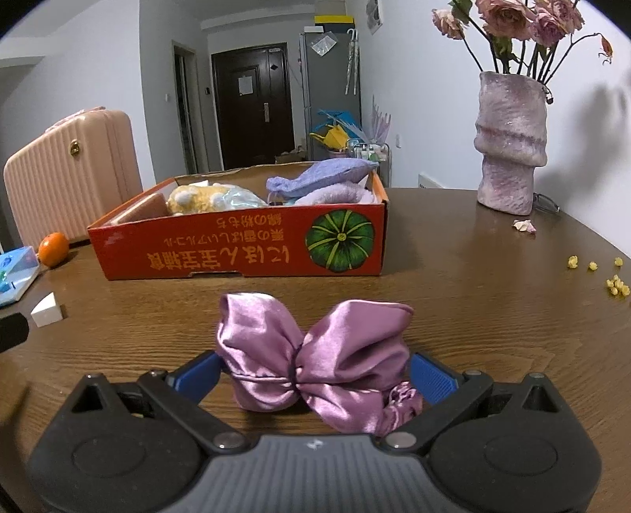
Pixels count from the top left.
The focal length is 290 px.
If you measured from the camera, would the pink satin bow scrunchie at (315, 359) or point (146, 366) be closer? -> The pink satin bow scrunchie at (315, 359).
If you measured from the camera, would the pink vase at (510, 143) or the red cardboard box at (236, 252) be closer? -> The red cardboard box.
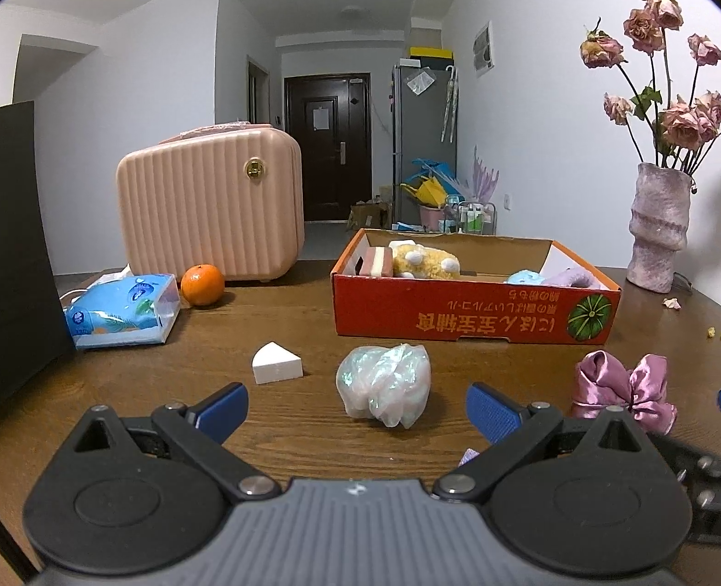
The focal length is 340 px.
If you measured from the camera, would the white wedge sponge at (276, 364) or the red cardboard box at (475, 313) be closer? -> The white wedge sponge.
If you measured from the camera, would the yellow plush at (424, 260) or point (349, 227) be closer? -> The yellow plush at (424, 260).
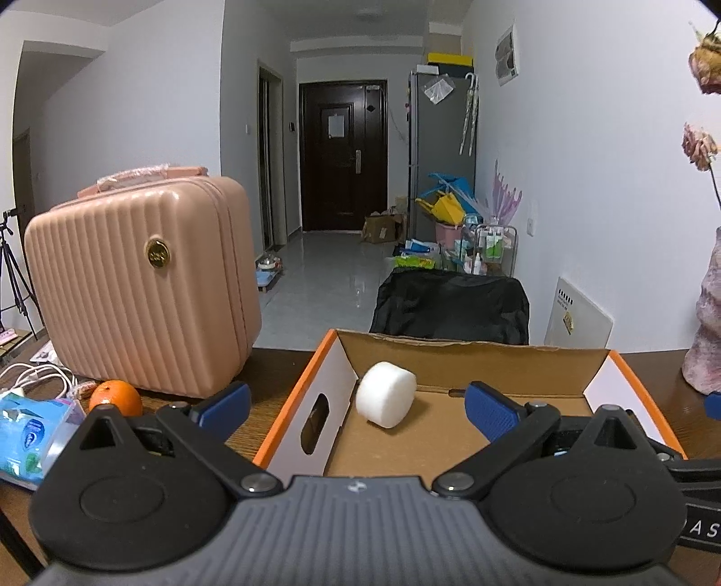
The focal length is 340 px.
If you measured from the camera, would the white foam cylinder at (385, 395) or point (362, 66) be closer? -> The white foam cylinder at (385, 395).
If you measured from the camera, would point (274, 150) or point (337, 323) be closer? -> Point (337, 323).
